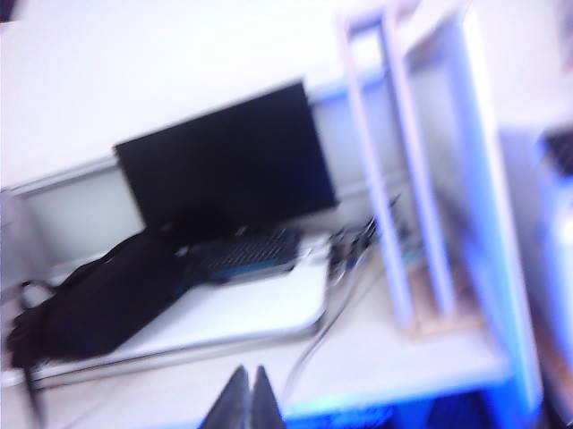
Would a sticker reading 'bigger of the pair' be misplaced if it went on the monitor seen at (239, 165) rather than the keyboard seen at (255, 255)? no
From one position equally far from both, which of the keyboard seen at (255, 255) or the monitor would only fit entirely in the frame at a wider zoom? the monitor
